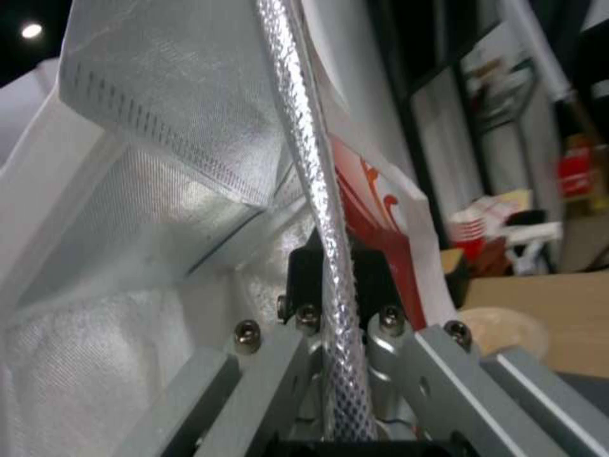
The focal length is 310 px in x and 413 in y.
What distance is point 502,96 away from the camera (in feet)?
5.323

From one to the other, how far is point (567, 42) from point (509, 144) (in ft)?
2.401

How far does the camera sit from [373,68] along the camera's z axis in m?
0.880

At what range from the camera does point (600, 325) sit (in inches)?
20.54

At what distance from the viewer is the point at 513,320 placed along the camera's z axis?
0.540 m

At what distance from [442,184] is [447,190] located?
42 millimetres

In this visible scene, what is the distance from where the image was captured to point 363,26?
865mm

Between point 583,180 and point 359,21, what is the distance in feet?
6.083

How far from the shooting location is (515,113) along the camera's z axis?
1.545 m

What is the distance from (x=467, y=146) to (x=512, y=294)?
63.4 centimetres

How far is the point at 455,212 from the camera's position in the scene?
3.485 feet

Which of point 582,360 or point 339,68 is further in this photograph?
point 339,68

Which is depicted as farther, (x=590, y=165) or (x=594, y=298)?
(x=590, y=165)

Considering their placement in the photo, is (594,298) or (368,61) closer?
(594,298)

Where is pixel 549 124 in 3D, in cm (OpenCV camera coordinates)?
(158.4, -51.8, 196.1)

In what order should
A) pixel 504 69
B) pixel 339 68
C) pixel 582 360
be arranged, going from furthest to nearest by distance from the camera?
pixel 504 69 → pixel 339 68 → pixel 582 360

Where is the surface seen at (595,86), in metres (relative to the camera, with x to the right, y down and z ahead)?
(1.822, -0.677, 1.898)

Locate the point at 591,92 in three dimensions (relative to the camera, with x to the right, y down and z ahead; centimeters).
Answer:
(181.8, -65.4, 191.8)

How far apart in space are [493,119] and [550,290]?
3.766ft

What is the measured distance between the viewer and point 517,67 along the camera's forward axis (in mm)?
1730

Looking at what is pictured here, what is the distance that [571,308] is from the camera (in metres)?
0.577

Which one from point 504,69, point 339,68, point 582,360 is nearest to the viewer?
point 582,360

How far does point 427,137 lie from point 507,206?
0.448 m
